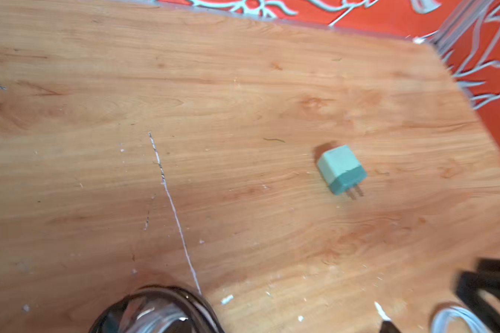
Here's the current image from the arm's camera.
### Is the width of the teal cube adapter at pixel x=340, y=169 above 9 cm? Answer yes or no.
no

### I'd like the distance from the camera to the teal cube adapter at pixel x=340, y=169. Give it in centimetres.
That's 28.2 cm.

